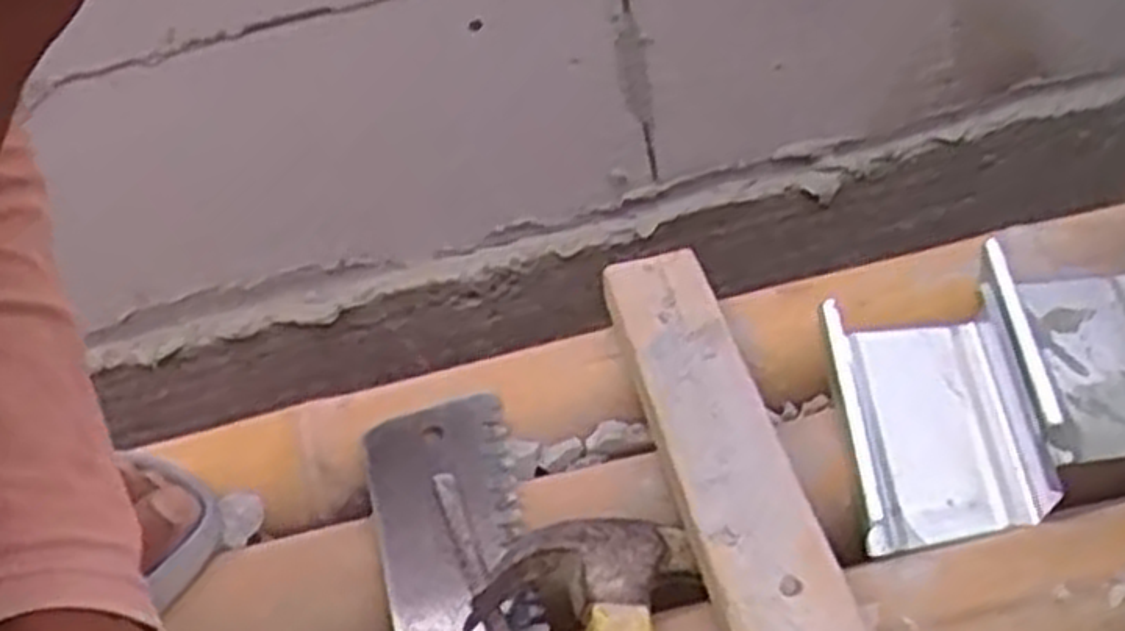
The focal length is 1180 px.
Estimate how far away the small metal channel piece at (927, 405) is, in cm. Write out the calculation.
Opposite edges: (833, 299), (884, 557)
Actual span ≈ 11.7 cm
Apparent span = √((884 - 833)² + (557 - 299)²) = 263 px
Distance = focal length × actual span / apparent span = 1180 × 11.7 / 263 = 52.5 cm
